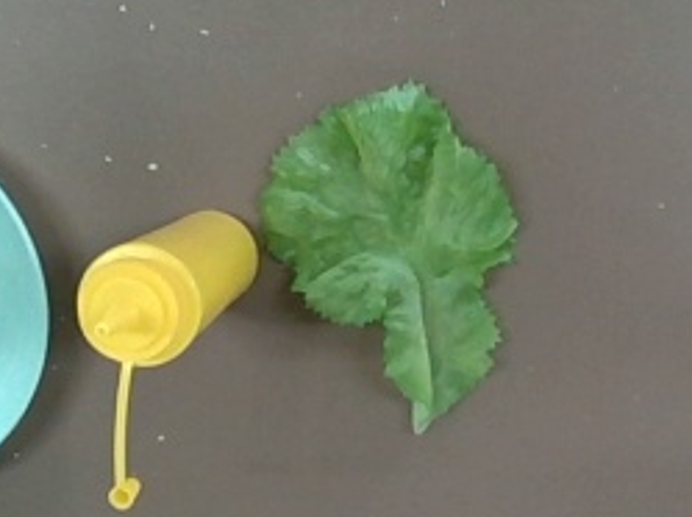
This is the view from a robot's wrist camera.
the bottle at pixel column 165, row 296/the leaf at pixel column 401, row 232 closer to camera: The bottle
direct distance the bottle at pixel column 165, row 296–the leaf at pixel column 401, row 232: 163 mm
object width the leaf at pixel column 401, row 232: 144 mm
